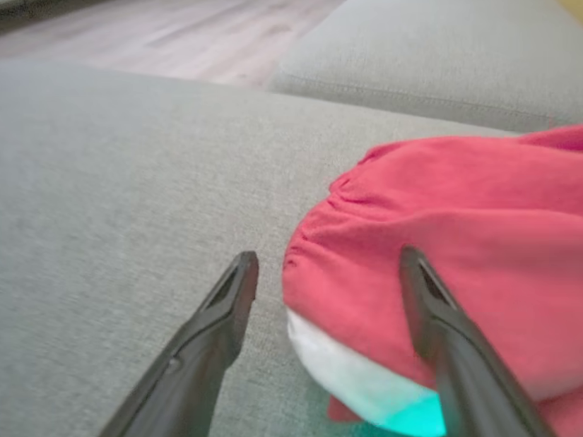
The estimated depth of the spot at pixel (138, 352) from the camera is 5 in.
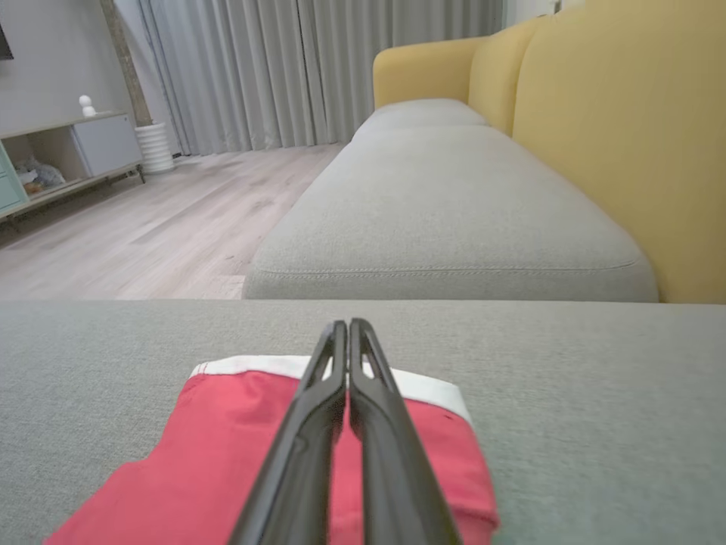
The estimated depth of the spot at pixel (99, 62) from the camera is 109 in.
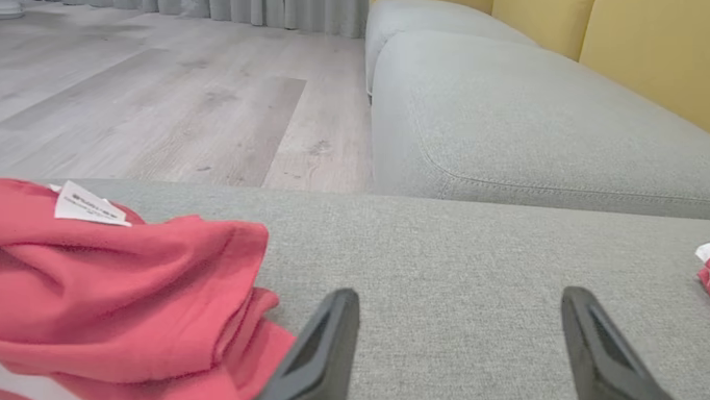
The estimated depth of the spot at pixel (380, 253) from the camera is 12 in.
